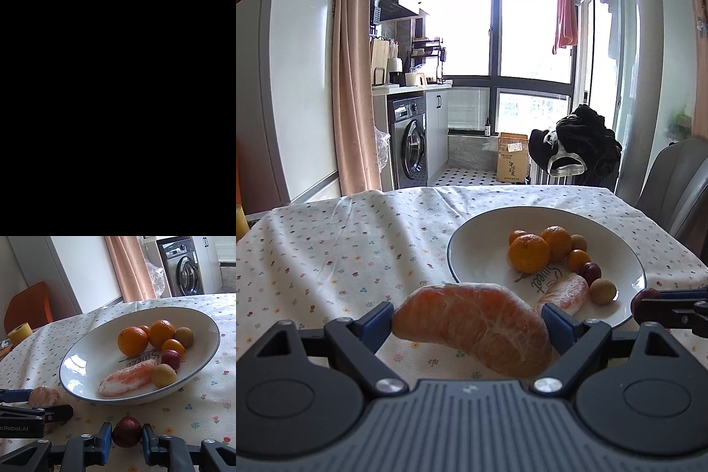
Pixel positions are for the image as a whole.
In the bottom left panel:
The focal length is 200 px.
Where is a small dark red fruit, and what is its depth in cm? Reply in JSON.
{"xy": [126, 432], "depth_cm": 12.9}
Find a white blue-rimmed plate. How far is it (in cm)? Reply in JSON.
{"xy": [82, 369], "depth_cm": 27.0}
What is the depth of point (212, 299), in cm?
38.4
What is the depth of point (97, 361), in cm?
29.2
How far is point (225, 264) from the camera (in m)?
2.125
